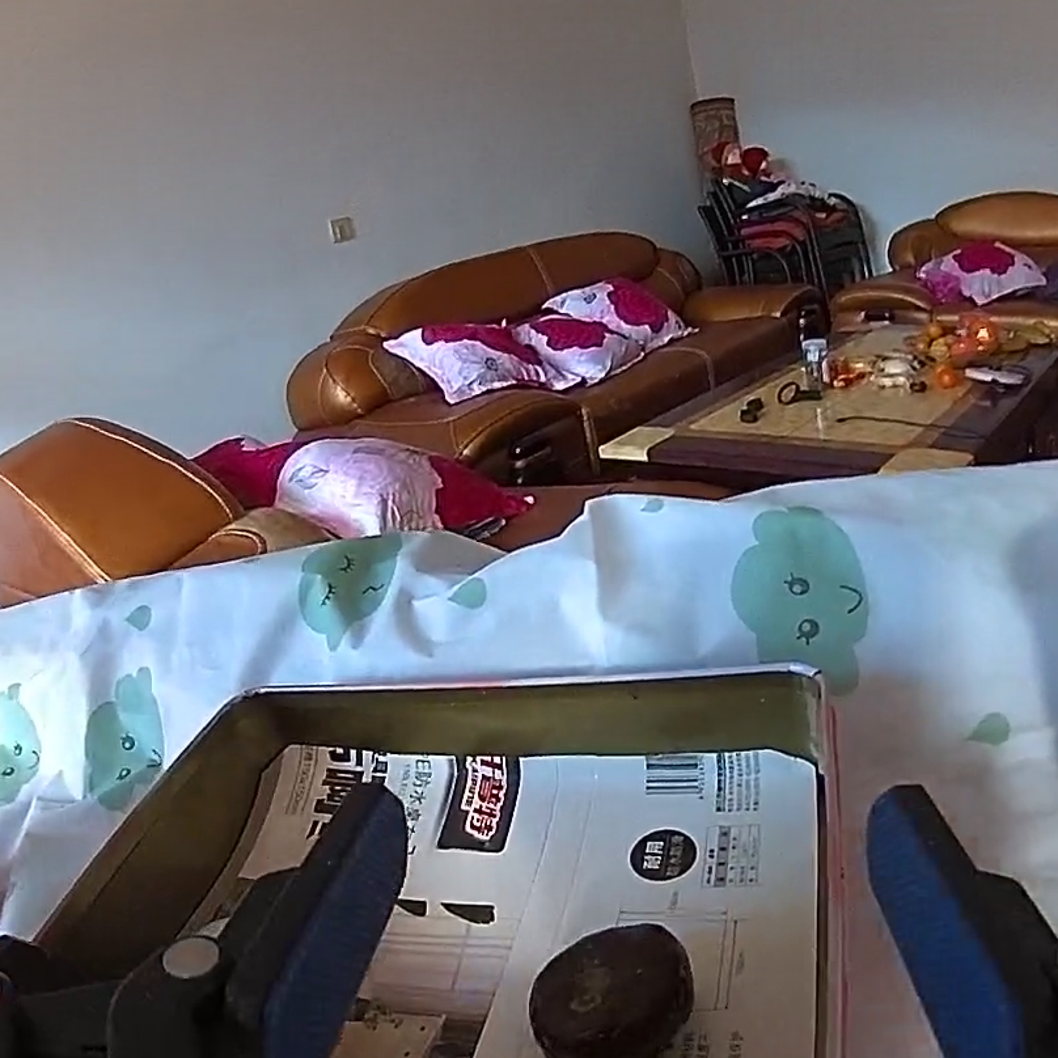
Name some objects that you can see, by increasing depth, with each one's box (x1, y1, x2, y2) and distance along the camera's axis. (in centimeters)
pink floral pillow: [194, 436, 533, 538]; 132.8 cm
pink floral pillow: [384, 325, 563, 405]; 234.9 cm
brown leather sofa: [287, 232, 824, 483]; 240.4 cm
pink floral pillow: [513, 312, 648, 385]; 263.8 cm
pink floral pillow: [917, 240, 1046, 305]; 299.3 cm
pink floral pillow: [543, 278, 693, 351]; 300.5 cm

